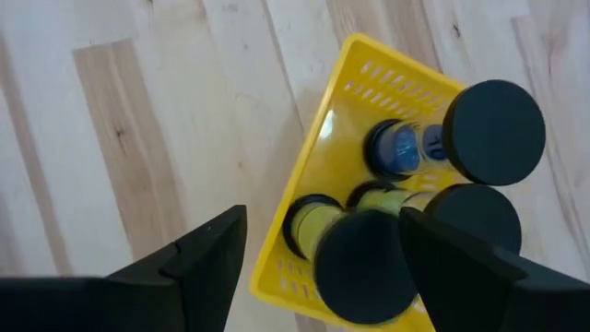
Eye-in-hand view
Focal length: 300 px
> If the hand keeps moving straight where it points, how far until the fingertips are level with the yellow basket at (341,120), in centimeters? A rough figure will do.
Still 12 centimeters.
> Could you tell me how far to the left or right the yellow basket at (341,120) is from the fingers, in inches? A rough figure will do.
Approximately 1 inch to the right.
